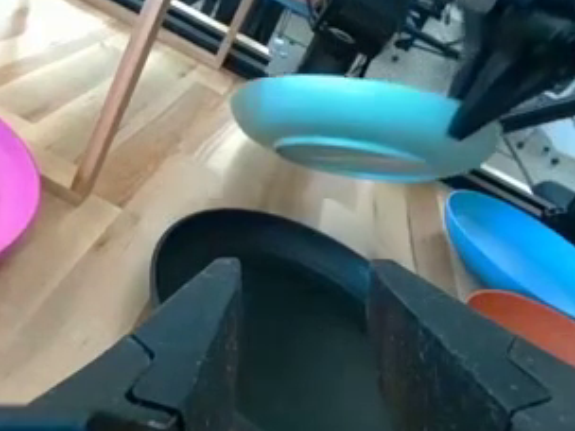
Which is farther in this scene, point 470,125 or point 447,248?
point 447,248

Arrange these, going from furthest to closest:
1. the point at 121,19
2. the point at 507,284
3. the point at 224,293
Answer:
the point at 121,19 > the point at 507,284 > the point at 224,293

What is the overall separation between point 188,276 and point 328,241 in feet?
0.389

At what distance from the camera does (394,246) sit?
1.796 ft

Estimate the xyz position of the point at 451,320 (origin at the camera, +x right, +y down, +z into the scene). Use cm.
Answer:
(2.1, 1.4, 8.2)

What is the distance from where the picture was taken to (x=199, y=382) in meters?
0.065

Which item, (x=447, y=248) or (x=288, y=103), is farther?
(x=447, y=248)

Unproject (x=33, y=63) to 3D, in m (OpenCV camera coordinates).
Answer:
(-0.216, -0.129, 0.502)

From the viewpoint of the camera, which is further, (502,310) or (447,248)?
(447,248)

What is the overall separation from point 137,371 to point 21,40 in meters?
0.544

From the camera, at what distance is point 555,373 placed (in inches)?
2.70

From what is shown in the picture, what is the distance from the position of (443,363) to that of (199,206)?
0.378 meters

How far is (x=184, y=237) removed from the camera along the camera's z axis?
364 mm

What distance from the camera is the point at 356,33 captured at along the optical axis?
677 mm

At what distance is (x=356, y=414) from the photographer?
33.2 centimetres

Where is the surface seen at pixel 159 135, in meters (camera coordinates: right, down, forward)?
(-0.107, -0.067, 0.506)

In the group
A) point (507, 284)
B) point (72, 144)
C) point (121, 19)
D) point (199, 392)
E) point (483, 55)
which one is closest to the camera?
point (199, 392)

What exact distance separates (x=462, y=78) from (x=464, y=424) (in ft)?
1.085

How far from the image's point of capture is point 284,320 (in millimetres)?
370

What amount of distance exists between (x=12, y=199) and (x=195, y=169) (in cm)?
18.4

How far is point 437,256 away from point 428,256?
1.4 cm

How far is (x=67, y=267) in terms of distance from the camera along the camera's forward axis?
328mm

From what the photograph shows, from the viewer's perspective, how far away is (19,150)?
345 mm
